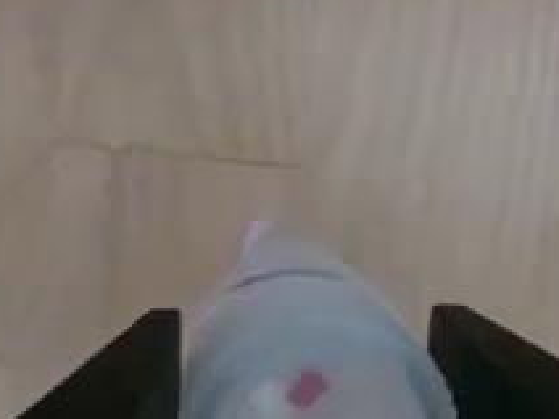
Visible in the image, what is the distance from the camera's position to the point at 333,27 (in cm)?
15.7

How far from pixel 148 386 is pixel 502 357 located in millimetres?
36

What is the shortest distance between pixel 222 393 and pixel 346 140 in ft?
0.244

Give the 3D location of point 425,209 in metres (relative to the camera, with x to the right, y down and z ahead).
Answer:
(0.026, 0.000, 0.159)

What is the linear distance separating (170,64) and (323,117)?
0.097 feet

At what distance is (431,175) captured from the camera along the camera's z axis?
15.9 cm

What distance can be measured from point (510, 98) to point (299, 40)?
4.0cm

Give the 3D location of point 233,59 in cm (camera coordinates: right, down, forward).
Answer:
(-0.9, -2.8, 15.6)

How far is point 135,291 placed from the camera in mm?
157

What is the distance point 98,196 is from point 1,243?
0.80 inches

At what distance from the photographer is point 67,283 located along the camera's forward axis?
0.514 feet

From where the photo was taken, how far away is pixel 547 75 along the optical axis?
159mm

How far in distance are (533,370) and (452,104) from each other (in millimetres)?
80

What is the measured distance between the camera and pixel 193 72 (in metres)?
0.156

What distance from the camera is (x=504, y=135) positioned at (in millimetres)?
159

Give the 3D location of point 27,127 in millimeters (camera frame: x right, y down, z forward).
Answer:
(-47, -15, 155)

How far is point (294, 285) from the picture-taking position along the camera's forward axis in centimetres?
10.3

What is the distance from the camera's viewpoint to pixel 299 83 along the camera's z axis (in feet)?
0.516
